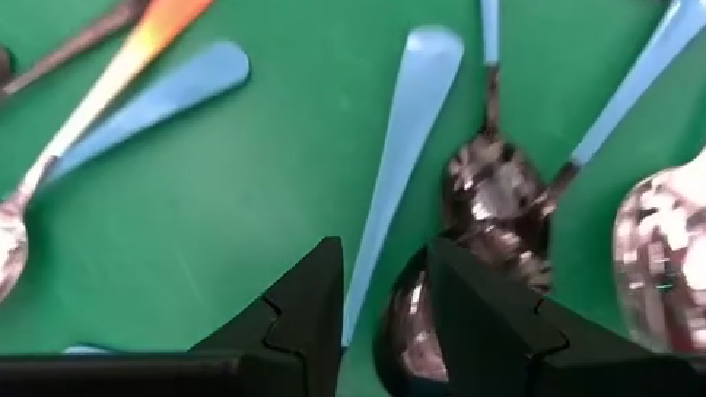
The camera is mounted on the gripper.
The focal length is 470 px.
The gap from the gripper tips to the light blue handle at (x=403, y=151) is around 2.0 in.
